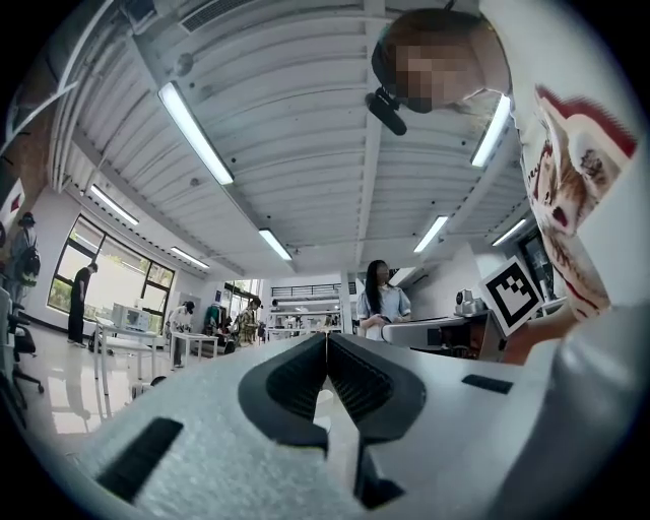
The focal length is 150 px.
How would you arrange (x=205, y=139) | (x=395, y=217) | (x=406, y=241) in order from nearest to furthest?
(x=205, y=139) → (x=395, y=217) → (x=406, y=241)

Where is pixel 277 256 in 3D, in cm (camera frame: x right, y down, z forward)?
(-135.0, -8.7, 419.1)

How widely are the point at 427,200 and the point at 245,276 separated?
555.7cm

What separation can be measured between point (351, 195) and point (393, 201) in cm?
77.4

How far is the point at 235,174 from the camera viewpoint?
178.9cm

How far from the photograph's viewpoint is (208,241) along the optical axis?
3.230m

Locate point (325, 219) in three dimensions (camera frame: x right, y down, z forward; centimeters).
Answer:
(-0.7, -75.7, 286.4)

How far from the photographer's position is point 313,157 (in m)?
1.733

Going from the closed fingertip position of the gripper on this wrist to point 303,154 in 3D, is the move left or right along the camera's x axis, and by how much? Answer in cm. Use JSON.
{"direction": "left", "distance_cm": 29.0}

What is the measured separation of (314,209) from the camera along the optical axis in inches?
102.66

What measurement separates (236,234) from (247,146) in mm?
2075

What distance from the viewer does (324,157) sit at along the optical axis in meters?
1.740

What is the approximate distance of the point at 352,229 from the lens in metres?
3.184

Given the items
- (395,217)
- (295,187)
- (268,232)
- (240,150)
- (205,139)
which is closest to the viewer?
(205,139)

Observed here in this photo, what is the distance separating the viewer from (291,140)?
150.2cm

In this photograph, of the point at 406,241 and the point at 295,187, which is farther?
the point at 406,241

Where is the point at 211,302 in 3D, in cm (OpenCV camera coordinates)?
(-442.1, 165.7, 503.5)

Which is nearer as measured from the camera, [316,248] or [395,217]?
[395,217]

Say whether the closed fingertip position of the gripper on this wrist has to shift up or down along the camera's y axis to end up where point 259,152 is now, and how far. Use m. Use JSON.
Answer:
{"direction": "up", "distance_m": 1.376}

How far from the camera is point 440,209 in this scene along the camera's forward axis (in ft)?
8.526

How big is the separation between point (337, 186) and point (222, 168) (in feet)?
5.051

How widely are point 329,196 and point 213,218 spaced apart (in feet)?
7.432

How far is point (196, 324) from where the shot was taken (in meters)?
4.183

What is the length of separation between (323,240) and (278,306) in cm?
223.4

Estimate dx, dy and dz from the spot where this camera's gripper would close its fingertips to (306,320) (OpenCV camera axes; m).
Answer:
(-0.537, 1.592, 3.840)

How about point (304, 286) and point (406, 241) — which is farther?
point (304, 286)

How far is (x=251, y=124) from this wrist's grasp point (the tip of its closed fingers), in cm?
207.9
